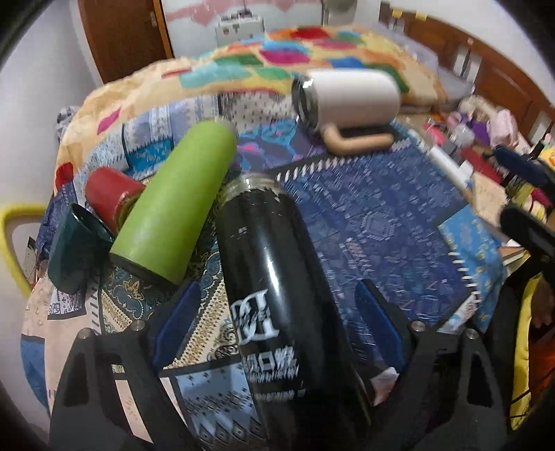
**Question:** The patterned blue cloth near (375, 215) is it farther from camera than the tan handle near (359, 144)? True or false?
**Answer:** False

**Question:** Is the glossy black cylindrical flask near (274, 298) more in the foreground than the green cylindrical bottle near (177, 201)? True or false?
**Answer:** True

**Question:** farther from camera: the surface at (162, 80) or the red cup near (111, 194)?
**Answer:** The surface at (162, 80), I'd say.

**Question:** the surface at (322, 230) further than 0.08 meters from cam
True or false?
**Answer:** True

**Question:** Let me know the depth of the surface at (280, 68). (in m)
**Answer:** Maybe 0.495 meters.

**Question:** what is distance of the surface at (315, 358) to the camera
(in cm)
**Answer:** Maybe 7.9 centimeters.

